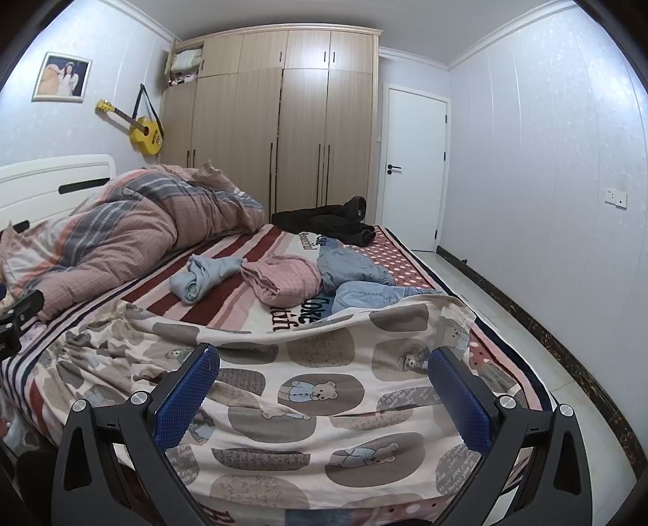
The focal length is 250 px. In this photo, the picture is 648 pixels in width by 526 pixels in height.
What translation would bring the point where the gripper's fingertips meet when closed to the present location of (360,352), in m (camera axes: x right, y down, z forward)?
(0.062, 0.089, 0.262)

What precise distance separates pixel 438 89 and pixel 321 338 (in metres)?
3.277

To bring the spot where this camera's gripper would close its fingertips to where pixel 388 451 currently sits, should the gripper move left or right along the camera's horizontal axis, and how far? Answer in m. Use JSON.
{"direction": "right", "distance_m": 0.077}

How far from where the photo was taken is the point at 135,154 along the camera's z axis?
1.615 meters

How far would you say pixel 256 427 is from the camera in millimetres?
260

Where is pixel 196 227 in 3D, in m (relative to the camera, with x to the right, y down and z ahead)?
(-0.557, -0.215, 0.990)

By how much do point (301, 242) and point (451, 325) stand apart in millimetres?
845

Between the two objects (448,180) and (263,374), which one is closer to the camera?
(263,374)

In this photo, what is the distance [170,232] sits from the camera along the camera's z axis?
33.81 inches

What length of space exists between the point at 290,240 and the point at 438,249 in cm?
242.0

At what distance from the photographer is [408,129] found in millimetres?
2405

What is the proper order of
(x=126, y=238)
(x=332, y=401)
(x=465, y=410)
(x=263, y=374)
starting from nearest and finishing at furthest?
(x=465, y=410)
(x=332, y=401)
(x=263, y=374)
(x=126, y=238)

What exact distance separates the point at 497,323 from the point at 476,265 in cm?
83.9

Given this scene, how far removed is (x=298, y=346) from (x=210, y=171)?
0.939 meters

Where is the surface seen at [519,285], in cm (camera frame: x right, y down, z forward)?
(153.8, 7.9, 149.6)

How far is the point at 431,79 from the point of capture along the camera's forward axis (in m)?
2.109

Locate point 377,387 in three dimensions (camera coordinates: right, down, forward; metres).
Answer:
(0.083, 0.167, 0.341)

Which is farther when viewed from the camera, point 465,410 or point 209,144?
point 209,144

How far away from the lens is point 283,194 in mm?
2167

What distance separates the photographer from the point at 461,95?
76.76 inches

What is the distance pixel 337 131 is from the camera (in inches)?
77.03

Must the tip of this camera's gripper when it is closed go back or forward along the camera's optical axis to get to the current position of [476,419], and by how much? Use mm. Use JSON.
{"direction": "back", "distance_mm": 66}

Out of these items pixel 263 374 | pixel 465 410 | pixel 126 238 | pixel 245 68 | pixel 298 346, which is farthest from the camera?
pixel 245 68

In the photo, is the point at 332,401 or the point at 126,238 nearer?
the point at 332,401

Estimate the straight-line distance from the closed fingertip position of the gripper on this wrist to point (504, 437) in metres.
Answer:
0.098

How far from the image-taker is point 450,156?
2486mm

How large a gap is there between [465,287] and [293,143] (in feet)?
6.699
